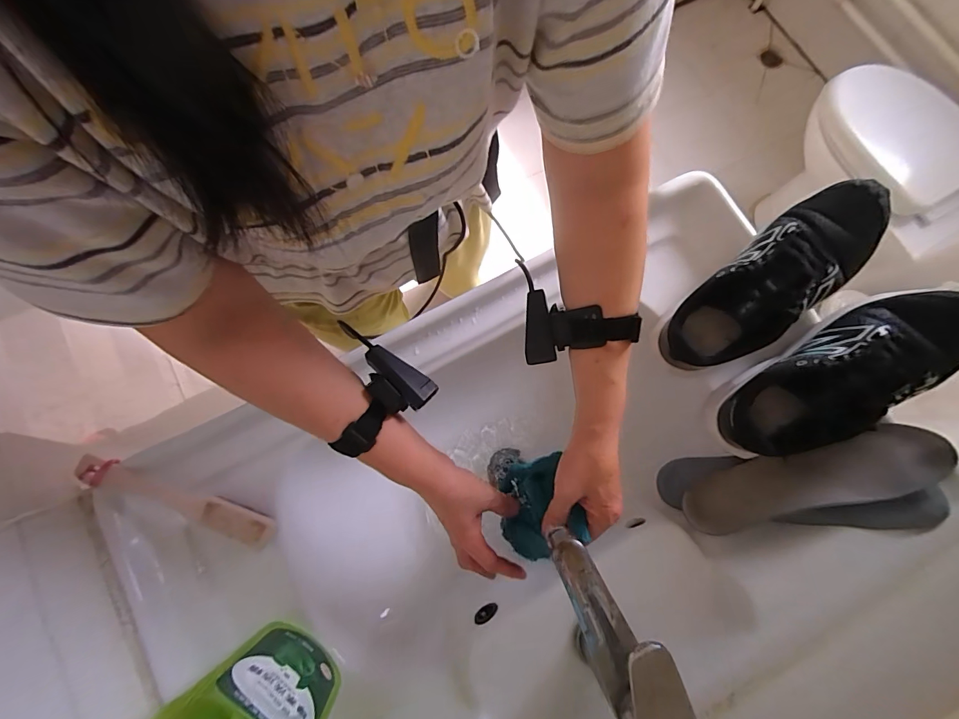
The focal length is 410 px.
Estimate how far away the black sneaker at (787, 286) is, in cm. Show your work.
Edges: (671, 364), (887, 189)
Real span parallel to the image plane ≈ 30.5 cm
Span in pixels = √((887 - 671)² + (364 - 189)²) = 278 px
Distance = focal length × real span / span in pixels = 410 × 30.5 / 278 = 45.0 cm
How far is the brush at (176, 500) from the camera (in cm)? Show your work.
Edges: (77, 464), (272, 535)
Real span parallel to the image plane ≈ 22.4 cm
Span in pixels = √((272 - 77)² + (535 - 464)²) = 208 px
Distance = focal length × real span / span in pixels = 410 × 22.4 / 208 = 44.2 cm
